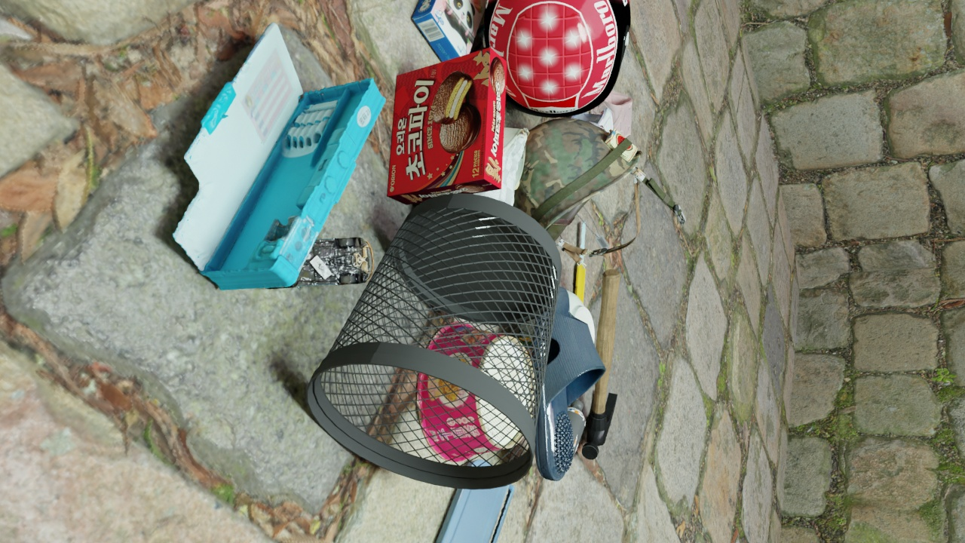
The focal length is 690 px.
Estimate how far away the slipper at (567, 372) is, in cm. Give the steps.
Opposite edges: (578, 297), (548, 479)
Physical size parallel to the image plane: about 24.9 cm
Size in the image = sqrt((578 - 548)^2 + (479 - 297)^2) = 184 px
Depth = focal length * physical size / size in the image = 690 * 24.9 / 184 = 93.4 cm
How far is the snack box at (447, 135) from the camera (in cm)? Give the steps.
Opposite edges: (448, 60), (448, 194)
Physical size parallel to the image plane: about 15.3 cm
Size in the image = 194 - 60 = 134 px
Depth = focal length * physical size / size in the image = 690 * 15.3 / 134 = 78.8 cm
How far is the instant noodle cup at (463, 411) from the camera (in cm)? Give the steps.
Opposite edges: (464, 321), (464, 462)
Physical size parallel to the image plane: about 17.8 cm
Size in the image = 462 - 321 = 141 px
Depth = focal length * physical size / size in the image = 690 * 17.8 / 141 = 87.1 cm
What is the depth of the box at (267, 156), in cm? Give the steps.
Opposite edges: (321, 88), (221, 290)
Physical size parallel to the image plane: about 19.4 cm
Size in the image = sqrt((321 - 221)^2 + (290 - 88)^2) = 225 px
Depth = focal length * physical size / size in the image = 690 * 19.4 / 225 = 59.5 cm
